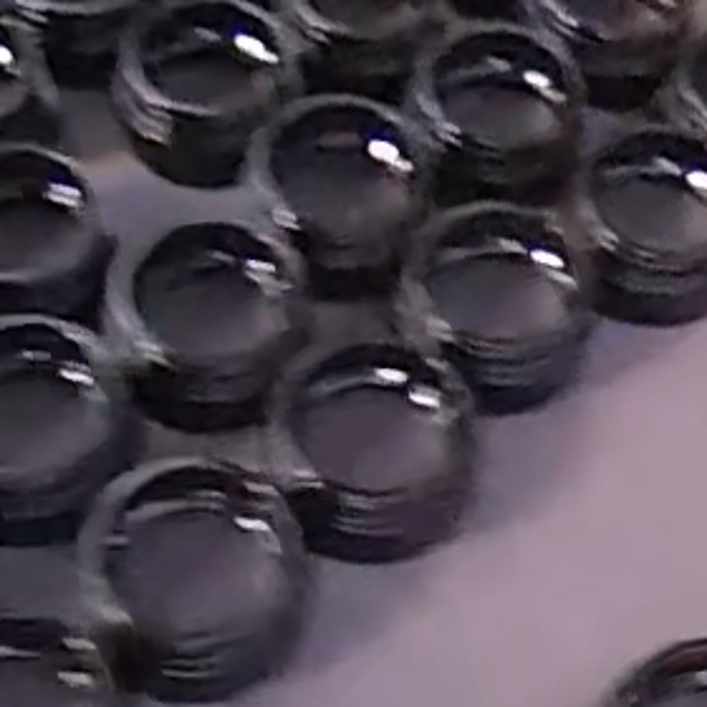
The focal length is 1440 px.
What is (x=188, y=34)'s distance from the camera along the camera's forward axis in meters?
0.567

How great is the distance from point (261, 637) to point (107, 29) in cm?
26.9

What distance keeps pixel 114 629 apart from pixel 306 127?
0.676 feet

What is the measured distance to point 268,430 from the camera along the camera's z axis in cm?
45.5

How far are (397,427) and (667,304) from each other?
0.118 m

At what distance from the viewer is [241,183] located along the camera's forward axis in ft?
1.770

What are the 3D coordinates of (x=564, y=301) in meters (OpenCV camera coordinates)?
(0.073, -0.018, 0.498)

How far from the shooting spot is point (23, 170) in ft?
1.694

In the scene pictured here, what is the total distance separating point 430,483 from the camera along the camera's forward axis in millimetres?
448

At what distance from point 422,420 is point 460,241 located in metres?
0.080

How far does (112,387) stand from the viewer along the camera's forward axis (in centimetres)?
45.6

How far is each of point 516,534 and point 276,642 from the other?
0.084 meters

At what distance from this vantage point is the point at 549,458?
0.467 metres

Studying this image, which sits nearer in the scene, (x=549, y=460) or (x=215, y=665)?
(x=215, y=665)

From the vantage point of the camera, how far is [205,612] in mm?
416

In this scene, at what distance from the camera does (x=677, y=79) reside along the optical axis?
0.551m

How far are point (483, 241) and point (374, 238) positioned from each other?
0.127 feet

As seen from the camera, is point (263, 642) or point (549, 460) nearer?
point (263, 642)

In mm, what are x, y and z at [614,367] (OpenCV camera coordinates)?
(89, 5, 493)

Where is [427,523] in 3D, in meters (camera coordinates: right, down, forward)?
(0.023, 0.053, 0.447)
